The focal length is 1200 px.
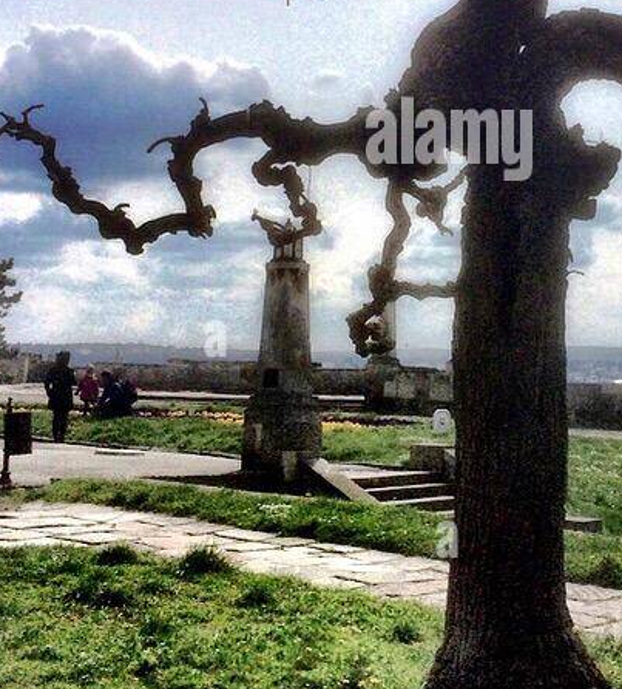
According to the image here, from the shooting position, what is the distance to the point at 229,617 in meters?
7.79

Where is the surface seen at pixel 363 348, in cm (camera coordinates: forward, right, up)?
(676, 30, -2)

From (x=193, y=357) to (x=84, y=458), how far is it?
21.7 m

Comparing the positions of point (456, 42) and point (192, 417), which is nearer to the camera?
point (456, 42)

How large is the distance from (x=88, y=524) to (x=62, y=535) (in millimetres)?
765

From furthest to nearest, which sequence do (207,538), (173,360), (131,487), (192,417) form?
(173,360) → (192,417) → (131,487) → (207,538)

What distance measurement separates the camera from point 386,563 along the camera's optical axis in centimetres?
1011

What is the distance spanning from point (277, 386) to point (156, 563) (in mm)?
5565

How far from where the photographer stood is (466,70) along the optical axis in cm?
536

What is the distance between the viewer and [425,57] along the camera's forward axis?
18.1ft

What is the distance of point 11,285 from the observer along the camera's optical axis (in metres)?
58.2

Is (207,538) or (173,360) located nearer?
(207,538)

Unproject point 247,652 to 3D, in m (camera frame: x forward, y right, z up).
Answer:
(6.83, -0.33, -1.66)

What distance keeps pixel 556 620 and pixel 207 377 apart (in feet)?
95.1

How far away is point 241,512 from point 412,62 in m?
7.46

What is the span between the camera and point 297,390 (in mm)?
14890

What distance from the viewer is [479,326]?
534 cm

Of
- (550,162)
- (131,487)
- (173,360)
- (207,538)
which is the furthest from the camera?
(173,360)

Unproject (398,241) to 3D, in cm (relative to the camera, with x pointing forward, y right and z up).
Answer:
(652, 48, 56)

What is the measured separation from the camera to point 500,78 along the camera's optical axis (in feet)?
17.5

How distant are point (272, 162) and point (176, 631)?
9.88 ft

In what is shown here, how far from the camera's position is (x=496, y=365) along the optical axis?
5.30 m

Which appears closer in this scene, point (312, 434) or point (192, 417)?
point (312, 434)
